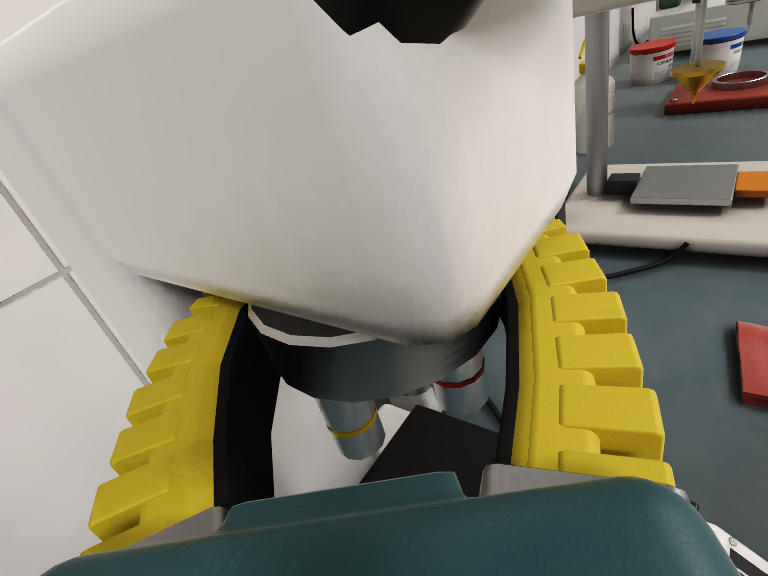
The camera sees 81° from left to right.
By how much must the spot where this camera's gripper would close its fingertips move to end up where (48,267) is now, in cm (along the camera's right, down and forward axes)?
(-24.1, -1.4, 18.1)

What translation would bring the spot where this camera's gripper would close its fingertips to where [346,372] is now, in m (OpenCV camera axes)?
(-0.007, 0.019, -0.043)

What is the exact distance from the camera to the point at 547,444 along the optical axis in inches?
2.47

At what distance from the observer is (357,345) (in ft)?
0.306

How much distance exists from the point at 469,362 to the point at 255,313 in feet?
0.185

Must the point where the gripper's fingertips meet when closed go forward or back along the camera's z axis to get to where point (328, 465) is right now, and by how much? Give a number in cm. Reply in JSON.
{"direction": "forward", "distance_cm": 8.4}

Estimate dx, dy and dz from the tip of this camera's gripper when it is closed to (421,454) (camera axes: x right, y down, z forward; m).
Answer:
(0.022, 0.095, 0.111)

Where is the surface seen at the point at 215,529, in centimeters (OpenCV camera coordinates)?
(-2.4, 3.4, 6.3)

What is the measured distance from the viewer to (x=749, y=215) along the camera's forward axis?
0.532m

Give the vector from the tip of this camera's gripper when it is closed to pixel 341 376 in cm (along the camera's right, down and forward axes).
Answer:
(-0.9, 2.0, -4.2)

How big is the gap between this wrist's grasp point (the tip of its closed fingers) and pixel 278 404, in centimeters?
8.5

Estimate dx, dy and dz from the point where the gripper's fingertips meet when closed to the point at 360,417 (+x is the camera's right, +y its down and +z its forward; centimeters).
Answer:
(-0.6, 3.8, -1.1)

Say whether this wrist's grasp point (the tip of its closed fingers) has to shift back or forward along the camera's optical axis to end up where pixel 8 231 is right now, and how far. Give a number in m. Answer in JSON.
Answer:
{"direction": "forward", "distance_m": 0.160}

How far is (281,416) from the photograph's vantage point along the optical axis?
19.5cm

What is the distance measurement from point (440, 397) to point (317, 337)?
49 millimetres

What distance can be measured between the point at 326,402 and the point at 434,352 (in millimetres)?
43

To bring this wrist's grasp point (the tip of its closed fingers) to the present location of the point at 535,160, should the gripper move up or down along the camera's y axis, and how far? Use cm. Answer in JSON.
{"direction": "up", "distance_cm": 2.2}

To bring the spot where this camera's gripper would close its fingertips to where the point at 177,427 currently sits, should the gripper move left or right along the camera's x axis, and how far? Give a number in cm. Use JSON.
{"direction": "left", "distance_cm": 3.9}

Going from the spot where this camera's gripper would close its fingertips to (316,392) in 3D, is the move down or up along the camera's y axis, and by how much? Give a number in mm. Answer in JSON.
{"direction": "down", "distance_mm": 25}

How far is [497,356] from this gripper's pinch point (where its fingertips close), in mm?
373
